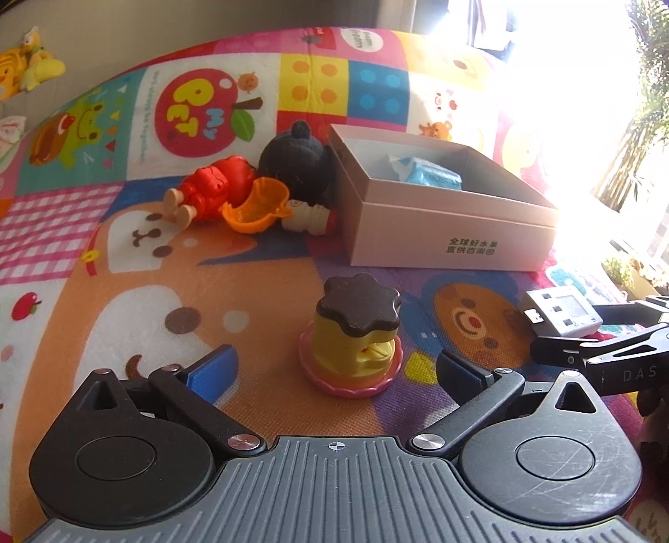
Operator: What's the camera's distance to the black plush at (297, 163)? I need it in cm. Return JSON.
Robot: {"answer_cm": 25.2}
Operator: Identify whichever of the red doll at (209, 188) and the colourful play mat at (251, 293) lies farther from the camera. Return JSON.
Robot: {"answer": "red doll"}
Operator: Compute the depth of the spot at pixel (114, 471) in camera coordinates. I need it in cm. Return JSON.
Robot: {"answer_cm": 4.2}
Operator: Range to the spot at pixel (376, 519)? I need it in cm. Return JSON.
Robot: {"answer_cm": 4.1}
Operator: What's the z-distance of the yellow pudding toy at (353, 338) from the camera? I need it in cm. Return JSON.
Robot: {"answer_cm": 12.0}
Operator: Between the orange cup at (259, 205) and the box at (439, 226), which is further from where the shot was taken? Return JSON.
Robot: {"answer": "orange cup"}
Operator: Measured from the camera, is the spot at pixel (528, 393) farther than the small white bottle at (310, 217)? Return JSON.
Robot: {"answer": false}
